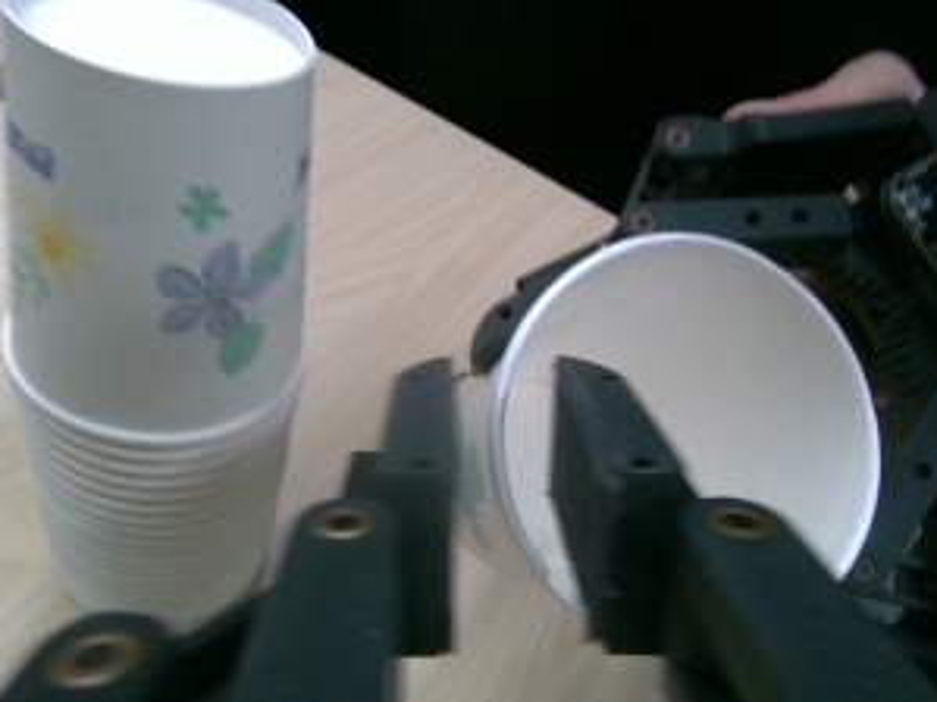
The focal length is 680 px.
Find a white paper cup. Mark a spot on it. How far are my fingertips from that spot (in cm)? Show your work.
Where the fingertips would meet: pixel (497, 418), depth ≈ 11.4 cm
White paper cup: pixel (158, 83), depth ≈ 10.8 cm
Forward = object depth − fingertip depth = 10.8 − 11.4 = -0.6 cm
Right of the fingertips ≈ -5.4 cm
Down from the fingertips ≈ -5.4 cm
Distance = √(forward² + right² + down²) = √((-0.6)² + (-5.4)² + (-5.4)²) = 7.7 cm
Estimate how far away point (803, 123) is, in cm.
14.6
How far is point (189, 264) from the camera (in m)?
0.13
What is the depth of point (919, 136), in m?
0.15
